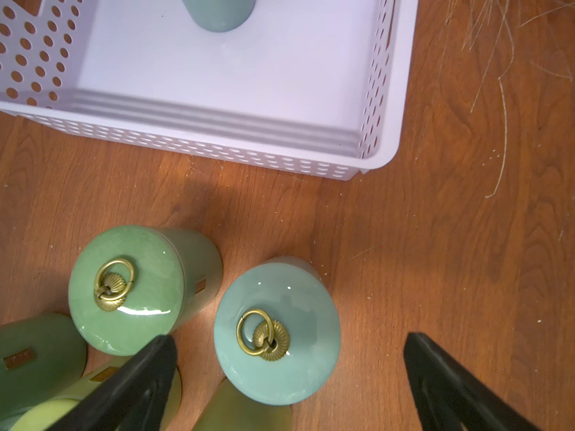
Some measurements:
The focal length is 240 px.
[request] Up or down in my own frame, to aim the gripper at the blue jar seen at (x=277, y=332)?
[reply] Move down.
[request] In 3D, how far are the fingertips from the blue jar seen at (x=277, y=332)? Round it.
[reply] Close to 5cm.
